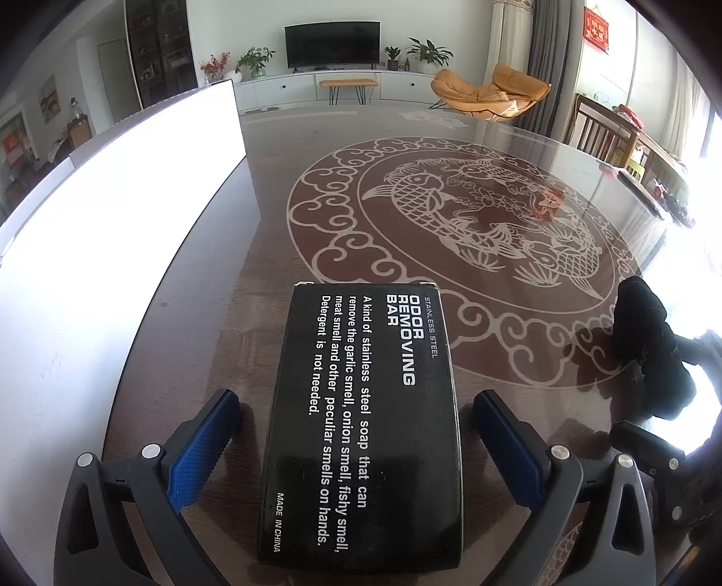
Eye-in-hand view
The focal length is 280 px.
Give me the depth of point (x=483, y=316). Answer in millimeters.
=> Roughly 145 millimeters.
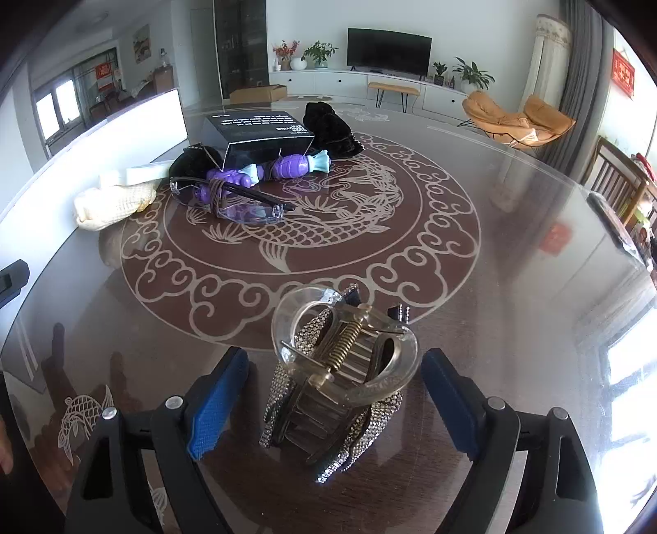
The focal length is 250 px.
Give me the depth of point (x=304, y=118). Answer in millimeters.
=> Roughly 245 millimeters.
